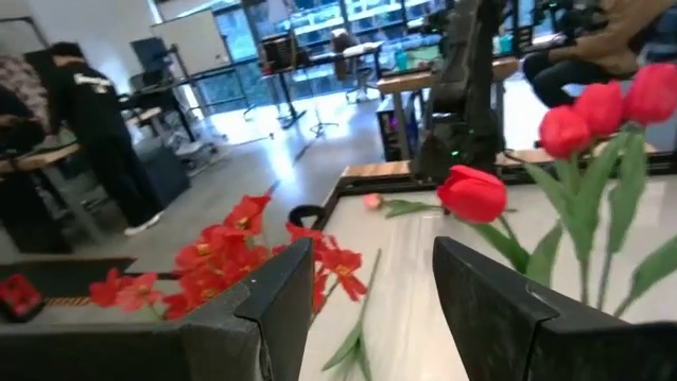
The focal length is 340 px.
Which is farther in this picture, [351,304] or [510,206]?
[510,206]

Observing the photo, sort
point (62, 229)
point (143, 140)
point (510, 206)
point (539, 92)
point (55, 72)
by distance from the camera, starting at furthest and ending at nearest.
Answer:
1. point (143, 140)
2. point (62, 229)
3. point (55, 72)
4. point (539, 92)
5. point (510, 206)

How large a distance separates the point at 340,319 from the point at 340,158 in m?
2.714

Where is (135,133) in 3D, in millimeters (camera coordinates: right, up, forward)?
(-2037, 575, 3443)

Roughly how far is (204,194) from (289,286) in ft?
11.231

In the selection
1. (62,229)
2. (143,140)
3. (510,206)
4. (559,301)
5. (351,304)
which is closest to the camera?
(559,301)

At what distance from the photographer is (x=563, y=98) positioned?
83.35 inches

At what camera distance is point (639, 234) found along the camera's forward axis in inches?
21.78

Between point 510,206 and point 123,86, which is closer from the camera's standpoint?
point 510,206

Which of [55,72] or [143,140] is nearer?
[55,72]

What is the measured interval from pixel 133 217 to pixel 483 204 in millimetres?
3268

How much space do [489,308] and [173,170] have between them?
3.642m

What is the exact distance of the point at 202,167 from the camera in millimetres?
3954

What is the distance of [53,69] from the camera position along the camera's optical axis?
2495mm

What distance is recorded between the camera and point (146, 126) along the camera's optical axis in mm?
3538

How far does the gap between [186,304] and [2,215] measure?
365.5 centimetres

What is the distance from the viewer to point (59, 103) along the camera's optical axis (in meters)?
2.523

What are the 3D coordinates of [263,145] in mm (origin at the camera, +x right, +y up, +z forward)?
(-891, 531, 4110)

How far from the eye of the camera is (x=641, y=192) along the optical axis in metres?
0.276

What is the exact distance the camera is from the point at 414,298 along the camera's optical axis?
548 mm

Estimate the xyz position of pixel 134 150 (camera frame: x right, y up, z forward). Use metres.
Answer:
(-1.747, 0.345, 2.937)

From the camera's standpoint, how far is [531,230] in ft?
2.029

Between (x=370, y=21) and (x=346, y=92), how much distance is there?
0.898m
